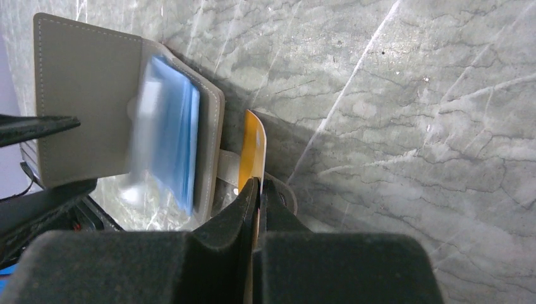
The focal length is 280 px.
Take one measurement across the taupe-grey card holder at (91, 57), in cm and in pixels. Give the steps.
True size ≈ 10.6 cm
Opposite edges: (107, 176), (140, 37)
Size in the image = √((140 − 107)² + (176 − 37)²) = 143 px
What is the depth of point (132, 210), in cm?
29.6
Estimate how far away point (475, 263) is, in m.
0.104
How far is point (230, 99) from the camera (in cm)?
16.5
